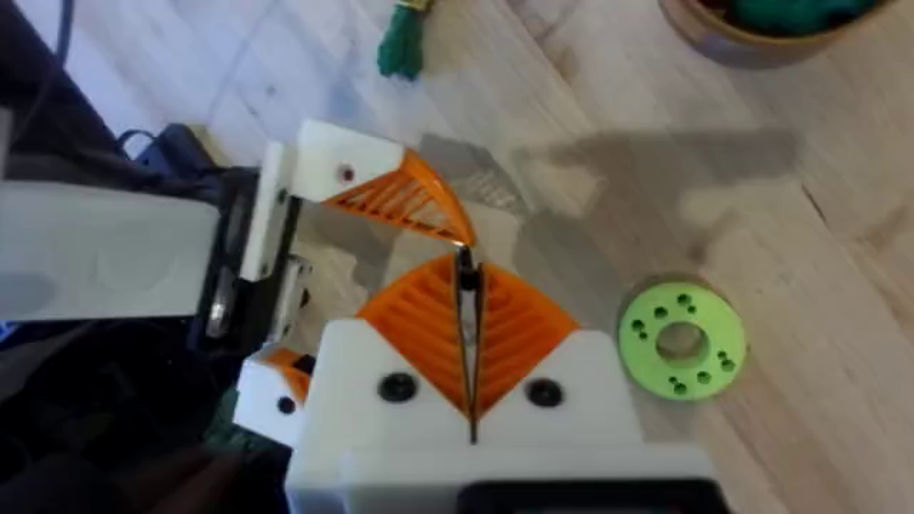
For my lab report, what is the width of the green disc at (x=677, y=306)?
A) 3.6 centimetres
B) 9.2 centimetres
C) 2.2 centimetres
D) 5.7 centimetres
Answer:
B
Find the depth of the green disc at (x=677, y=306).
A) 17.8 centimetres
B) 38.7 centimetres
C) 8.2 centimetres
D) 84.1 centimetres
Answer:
B
